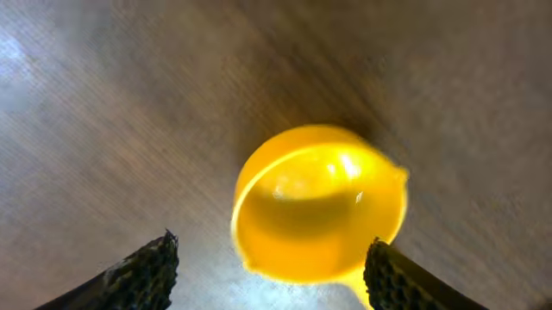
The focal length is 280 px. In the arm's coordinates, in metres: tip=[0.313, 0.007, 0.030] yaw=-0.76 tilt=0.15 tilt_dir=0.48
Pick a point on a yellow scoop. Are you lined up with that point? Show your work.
Yellow scoop: at (319, 207)
Going straight down, the gripper lands at: (270, 208)
Offset right in the image ≈ 0.023 m
Offset up in the image ≈ -0.002 m
Image right, in the arm's axes = (cos(yaw), sin(yaw)) = (cos(-0.76), sin(-0.76)) = (0.725, -0.689)
Image up, in the arm's axes = (-sin(yaw), cos(yaw)) = (0.689, 0.725)
Move = offset right × image right + offset up × image up = 0.023 × (0.725, -0.689) + (-0.002) × (0.689, 0.725) = (0.015, -0.017) m
New position = tip + move = (0.313, 0.007) + (0.015, -0.017) = (0.328, -0.010) m
Distance to move = √(0.015² + (-0.017)²) = 0.023 m
Lined up (within 0.02 m)? 0.023 ≥ 0.02, so no
